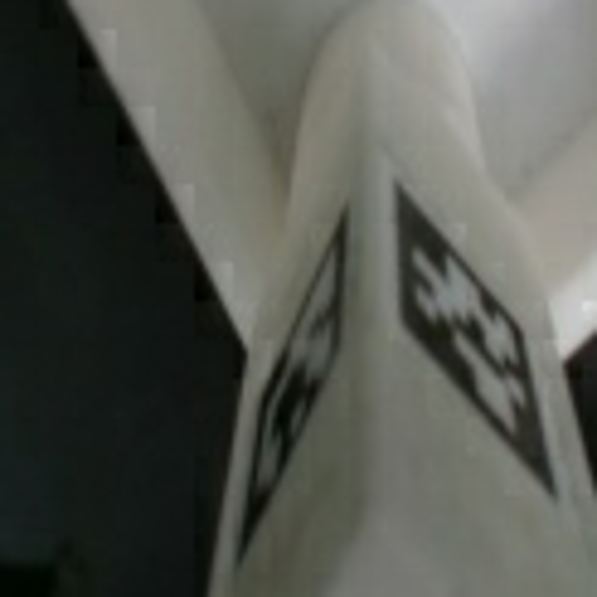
Depth check: is pixel (x=283, y=274) in front of pixel (x=550, y=560) from the camera's point of view? Reply YES or NO.
NO

i need the depth for pixel (x=322, y=274)
[centimeters]
9.0 centimetres.

Check whether the distance from the camera to pixel (x=444, y=50) is below 6.1 centimetres. Reply YES or NO.
NO

